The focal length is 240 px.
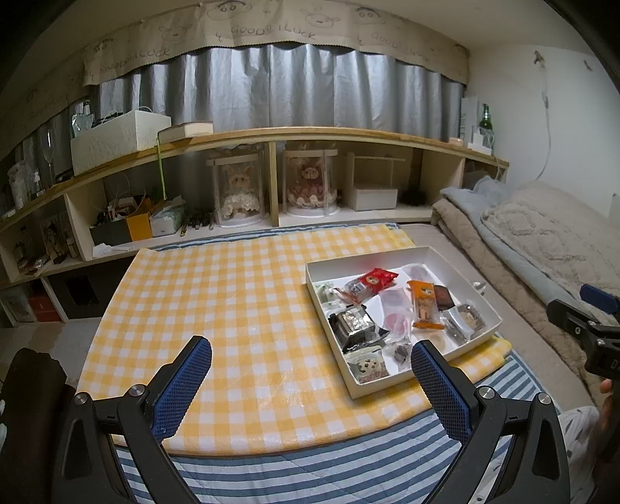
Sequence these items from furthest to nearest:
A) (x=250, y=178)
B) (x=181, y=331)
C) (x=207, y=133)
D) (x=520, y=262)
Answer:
(x=250, y=178)
(x=207, y=133)
(x=520, y=262)
(x=181, y=331)

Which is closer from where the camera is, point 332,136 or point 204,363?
point 204,363

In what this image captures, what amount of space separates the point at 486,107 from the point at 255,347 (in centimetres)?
126.8

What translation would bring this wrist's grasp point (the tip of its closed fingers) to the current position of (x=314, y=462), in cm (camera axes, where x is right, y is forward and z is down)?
(0.6, 10.8, 19.4)

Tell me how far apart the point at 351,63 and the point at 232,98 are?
487mm

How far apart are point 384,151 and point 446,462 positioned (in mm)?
986

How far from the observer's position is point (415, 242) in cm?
71.0

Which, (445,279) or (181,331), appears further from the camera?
(445,279)

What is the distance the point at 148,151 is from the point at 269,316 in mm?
518

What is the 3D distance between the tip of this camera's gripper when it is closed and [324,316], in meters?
0.269

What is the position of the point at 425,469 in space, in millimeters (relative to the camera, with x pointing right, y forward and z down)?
(143, 211, 243)

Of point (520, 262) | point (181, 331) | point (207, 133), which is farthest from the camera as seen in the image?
point (207, 133)

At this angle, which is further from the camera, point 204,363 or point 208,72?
point 208,72

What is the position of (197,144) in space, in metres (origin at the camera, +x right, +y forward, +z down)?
(-0.282, 0.524, -0.321)

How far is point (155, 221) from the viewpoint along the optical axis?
65.5 centimetres

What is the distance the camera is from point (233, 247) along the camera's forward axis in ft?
1.980

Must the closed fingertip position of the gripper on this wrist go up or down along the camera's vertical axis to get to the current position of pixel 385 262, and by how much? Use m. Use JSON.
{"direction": "up", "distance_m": 0.057}

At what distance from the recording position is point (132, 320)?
374 mm

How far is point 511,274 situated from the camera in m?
0.505

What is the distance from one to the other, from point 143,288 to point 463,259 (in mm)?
842

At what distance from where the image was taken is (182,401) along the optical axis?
76 mm

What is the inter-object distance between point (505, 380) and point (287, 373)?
36.8cm

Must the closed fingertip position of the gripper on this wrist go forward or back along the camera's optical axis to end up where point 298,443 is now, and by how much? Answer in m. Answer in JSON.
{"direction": "forward", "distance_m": 0.120}

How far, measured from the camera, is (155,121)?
542mm

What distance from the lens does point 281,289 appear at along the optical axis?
0.493 m

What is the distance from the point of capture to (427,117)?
897 mm

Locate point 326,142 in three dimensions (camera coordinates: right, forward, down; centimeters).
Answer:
(5.1, 70.4, -40.4)
